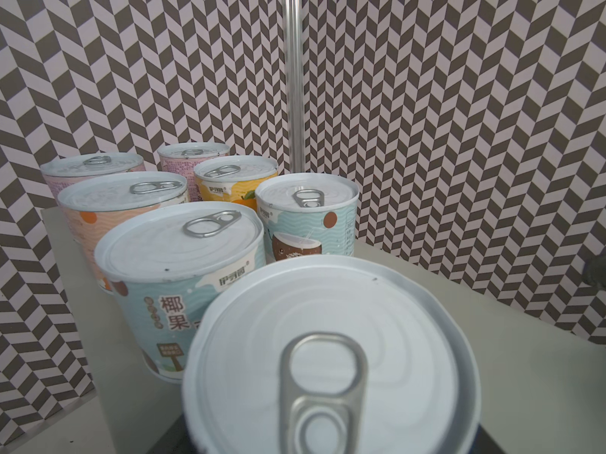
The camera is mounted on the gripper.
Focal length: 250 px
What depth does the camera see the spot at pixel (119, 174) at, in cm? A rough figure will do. 21 cm.
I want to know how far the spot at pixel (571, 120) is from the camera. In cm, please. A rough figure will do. 38 cm.
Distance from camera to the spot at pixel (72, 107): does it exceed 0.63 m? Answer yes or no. No.
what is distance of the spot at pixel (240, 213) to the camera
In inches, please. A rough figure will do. 6 in.
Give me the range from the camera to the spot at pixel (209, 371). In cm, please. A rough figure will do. 6 cm.
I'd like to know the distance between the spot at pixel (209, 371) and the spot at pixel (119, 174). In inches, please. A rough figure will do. 8 in.
